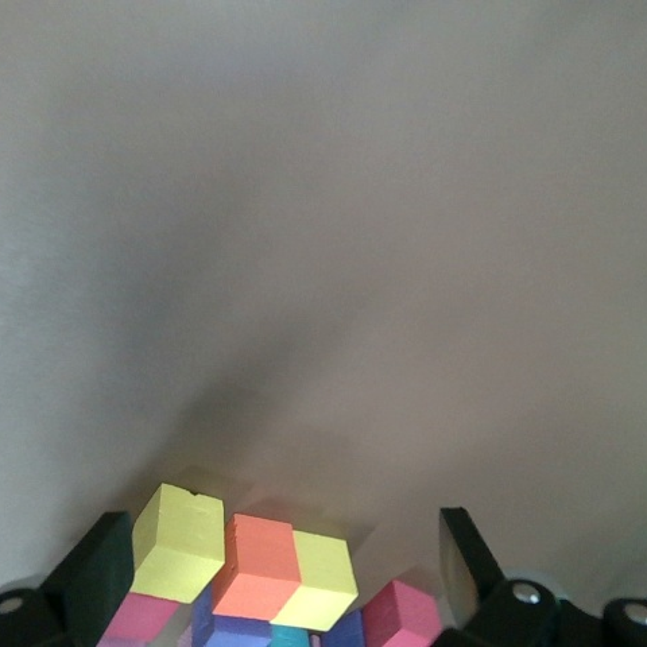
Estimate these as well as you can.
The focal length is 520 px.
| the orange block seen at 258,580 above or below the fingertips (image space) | Below |
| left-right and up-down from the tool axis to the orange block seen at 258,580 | Left 40 millimeters and down 181 millimeters |
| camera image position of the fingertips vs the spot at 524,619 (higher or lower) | Higher |
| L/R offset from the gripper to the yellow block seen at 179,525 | Left 100 millimeters |
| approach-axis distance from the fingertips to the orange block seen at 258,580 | 248 millimeters |
